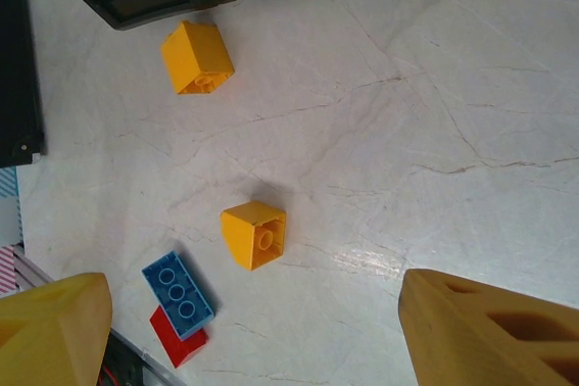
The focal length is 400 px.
Question: If the photo were rotated 360 degrees, which side would the yellow studded plastic brick at column 196, row 58 end up on, right or left?
Answer: Left

Question: Turned upside down, would this picture show the blue brick at column 187, row 309 on the gripper's left?
Answer: No

Question: Which side of the photo, bottom or top, should a crop start from so that the blue brick at column 187, row 309 disappears before the yellow studded plastic brick at column 196, row 58?
Answer: Bottom

